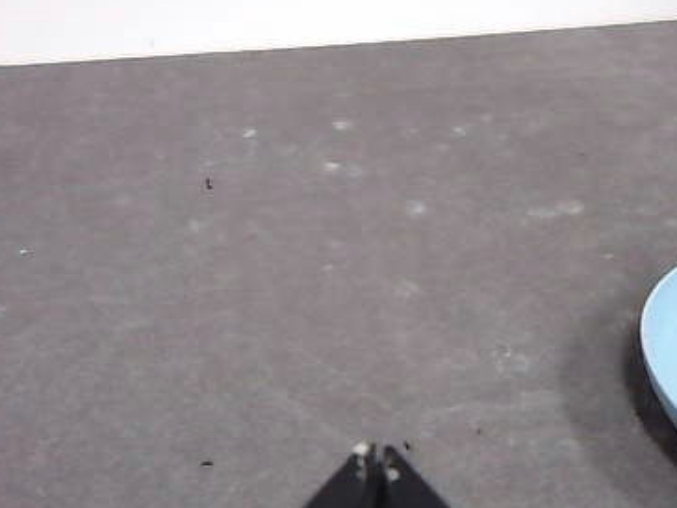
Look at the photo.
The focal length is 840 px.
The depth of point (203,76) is 69.7 cm.
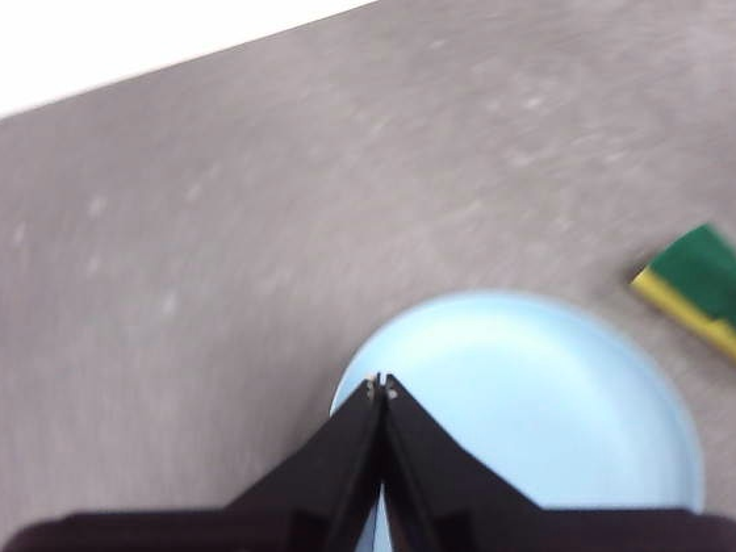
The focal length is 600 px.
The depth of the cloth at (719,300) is 39.9 cm.
